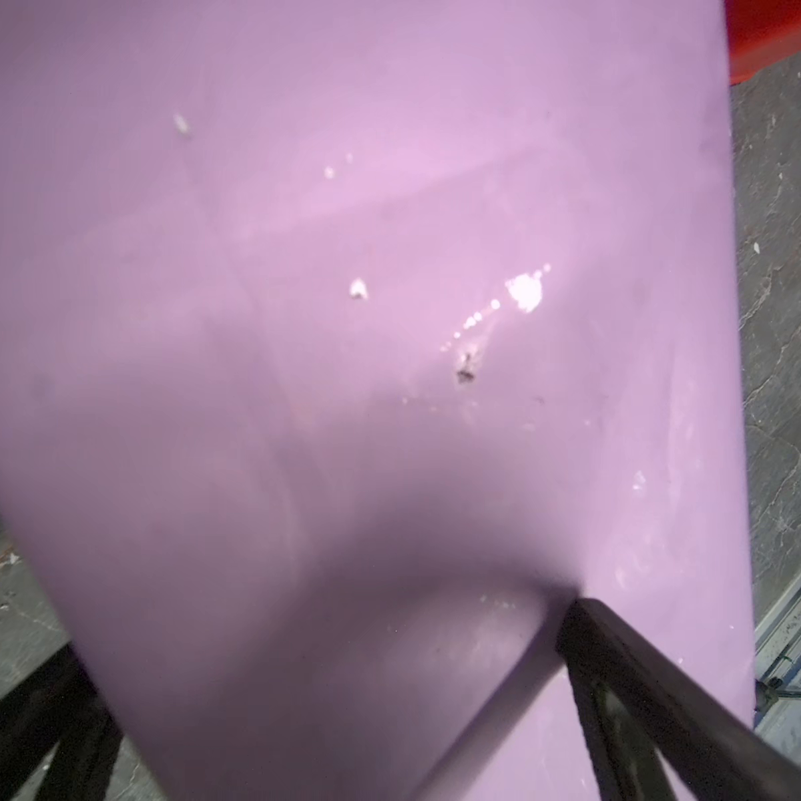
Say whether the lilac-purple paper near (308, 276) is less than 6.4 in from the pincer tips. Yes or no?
yes
